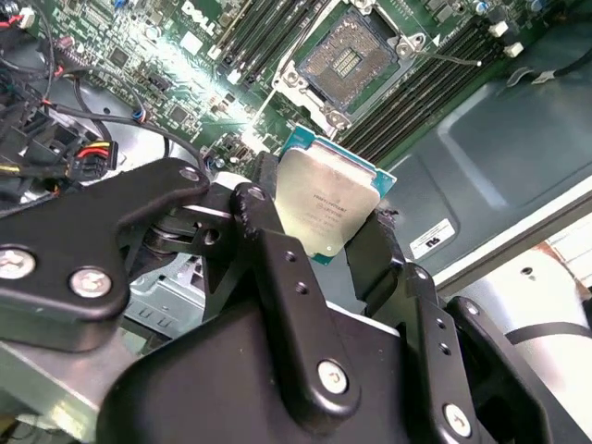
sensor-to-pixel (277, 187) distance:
0.142 m
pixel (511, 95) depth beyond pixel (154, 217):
0.174 m
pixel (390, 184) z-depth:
0.144 m
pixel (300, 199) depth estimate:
0.145 m
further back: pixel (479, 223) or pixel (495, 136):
pixel (495, 136)
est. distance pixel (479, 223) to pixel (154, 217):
0.189 m
